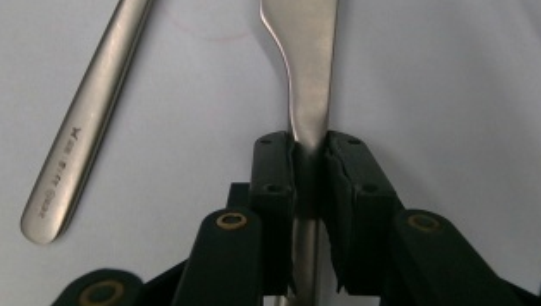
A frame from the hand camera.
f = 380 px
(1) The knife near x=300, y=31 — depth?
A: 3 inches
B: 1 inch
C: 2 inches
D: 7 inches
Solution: A
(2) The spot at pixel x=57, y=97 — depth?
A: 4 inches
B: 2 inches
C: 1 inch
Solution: A
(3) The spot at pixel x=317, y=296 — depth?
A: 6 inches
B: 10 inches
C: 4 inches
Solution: C
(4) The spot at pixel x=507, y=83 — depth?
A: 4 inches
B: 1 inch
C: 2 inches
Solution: A
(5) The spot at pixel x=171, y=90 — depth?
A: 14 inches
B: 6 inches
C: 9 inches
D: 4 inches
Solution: D
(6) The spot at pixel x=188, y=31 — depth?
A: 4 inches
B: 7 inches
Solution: A
